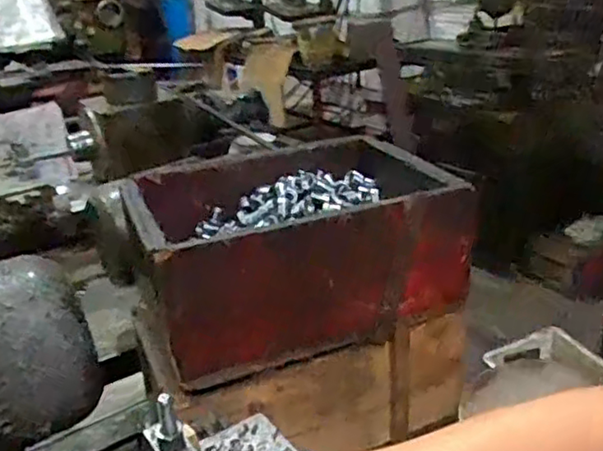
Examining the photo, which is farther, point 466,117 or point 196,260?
point 466,117

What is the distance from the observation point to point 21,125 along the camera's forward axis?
8.873ft

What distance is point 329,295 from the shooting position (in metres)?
0.672

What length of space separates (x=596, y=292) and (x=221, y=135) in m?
1.897

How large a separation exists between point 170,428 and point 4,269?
29.3cm

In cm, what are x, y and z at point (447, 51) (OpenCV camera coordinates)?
(59.6, -71.3, 262.7)

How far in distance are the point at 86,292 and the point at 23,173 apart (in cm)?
25.8

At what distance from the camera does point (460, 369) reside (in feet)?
2.566

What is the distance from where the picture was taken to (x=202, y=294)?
2.001 ft

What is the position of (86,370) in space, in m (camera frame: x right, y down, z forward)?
(-0.219, 0.148, 0.655)

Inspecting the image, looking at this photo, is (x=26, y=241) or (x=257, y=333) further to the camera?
(x=26, y=241)

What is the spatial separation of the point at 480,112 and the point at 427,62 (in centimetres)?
32.9

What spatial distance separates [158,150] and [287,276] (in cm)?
84.0

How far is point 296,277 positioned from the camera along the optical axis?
64.7cm

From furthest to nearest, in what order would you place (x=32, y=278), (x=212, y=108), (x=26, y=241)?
(x=212, y=108) → (x=26, y=241) → (x=32, y=278)

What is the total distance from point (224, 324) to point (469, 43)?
2.173 metres

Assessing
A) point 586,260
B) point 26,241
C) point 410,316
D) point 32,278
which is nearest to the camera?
point 32,278

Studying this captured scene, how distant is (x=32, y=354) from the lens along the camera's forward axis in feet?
2.030

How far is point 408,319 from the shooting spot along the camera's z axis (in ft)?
2.385

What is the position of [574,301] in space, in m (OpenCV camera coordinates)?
(1.112, 0.308, 2.618)

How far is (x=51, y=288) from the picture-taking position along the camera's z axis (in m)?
0.651

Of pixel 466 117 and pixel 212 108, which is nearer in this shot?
pixel 212 108

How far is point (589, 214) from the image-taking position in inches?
103.18
